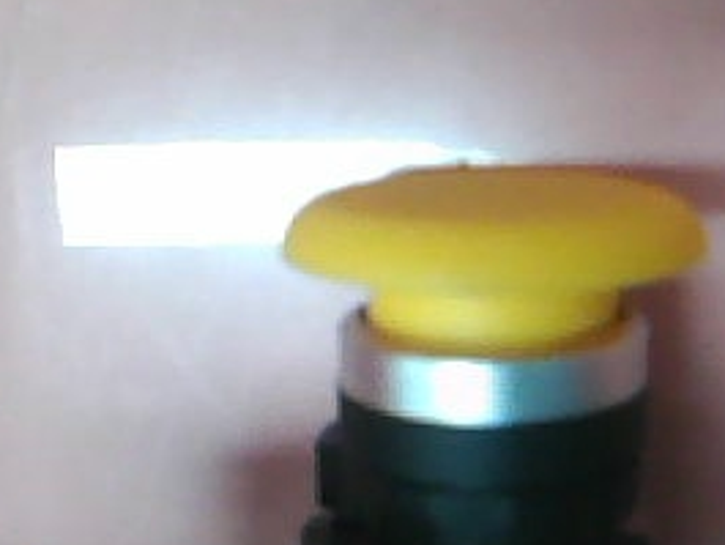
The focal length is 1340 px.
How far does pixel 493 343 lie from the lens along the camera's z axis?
114 millimetres

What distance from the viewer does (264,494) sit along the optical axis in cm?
15.3

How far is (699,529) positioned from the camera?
0.146m

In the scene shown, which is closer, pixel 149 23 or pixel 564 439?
pixel 564 439

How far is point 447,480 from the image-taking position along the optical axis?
0.381 ft

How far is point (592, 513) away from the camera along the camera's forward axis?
4.67 inches

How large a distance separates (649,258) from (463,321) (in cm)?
1.7

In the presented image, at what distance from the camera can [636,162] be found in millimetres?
142

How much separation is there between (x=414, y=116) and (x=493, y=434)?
0.144ft

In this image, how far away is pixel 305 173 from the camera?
148 mm

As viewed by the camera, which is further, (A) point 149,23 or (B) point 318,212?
(A) point 149,23

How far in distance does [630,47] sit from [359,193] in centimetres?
3.6

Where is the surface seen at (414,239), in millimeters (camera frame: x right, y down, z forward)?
(4, -3, 114)

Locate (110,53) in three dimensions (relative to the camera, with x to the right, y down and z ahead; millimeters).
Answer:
(-27, -24, 150)

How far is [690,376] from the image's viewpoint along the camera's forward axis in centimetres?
14.4

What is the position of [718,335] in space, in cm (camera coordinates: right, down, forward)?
(3.9, 0.7, 14.3)

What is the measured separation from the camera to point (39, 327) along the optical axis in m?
0.155

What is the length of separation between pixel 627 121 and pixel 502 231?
36 millimetres

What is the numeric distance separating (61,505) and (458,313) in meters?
0.064

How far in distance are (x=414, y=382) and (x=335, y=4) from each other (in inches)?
1.93
